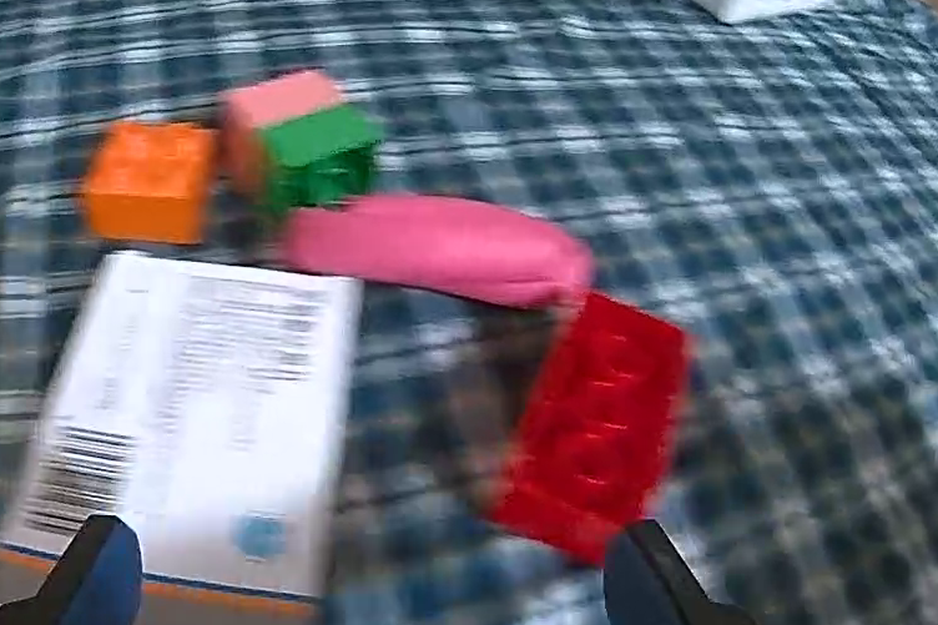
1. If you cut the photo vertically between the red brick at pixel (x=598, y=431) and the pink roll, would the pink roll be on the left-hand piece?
Yes.
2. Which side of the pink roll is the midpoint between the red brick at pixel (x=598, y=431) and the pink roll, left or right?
Right.
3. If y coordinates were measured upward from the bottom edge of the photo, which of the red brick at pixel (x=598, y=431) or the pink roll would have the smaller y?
The red brick.
